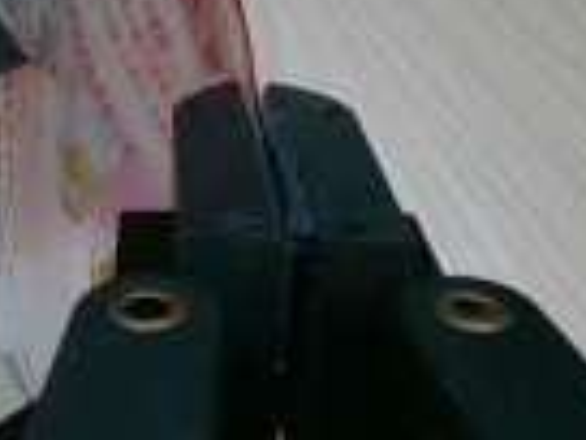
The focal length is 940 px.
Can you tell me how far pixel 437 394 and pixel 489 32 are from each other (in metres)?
0.329

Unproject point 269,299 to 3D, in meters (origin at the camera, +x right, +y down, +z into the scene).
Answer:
(-0.002, 0.007, 0.083)

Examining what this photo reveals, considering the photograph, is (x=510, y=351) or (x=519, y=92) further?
(x=519, y=92)

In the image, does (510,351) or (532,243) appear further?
(532,243)

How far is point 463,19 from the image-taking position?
1.246 feet

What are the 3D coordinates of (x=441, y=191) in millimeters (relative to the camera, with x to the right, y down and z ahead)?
(51, -11, 340)

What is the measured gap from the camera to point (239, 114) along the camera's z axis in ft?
0.343

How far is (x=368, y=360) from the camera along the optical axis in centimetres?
8.3

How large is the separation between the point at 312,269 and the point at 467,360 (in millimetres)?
17

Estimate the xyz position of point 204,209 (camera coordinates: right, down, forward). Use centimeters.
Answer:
(-0.8, -0.1, 8.4)

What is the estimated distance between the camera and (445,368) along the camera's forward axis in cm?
7.0

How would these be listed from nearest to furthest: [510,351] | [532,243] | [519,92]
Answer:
[510,351] < [532,243] < [519,92]

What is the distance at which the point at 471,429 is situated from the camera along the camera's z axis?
0.064 m

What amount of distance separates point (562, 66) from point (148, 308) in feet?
1.082

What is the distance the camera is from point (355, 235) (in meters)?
0.082

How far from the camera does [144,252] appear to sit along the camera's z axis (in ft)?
0.297

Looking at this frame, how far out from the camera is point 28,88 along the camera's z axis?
0.213 metres

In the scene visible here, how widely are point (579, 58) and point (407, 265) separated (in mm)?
323

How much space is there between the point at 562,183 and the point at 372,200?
0.912 feet

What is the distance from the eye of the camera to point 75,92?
17.5 cm

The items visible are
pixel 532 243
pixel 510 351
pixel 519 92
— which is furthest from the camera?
pixel 519 92
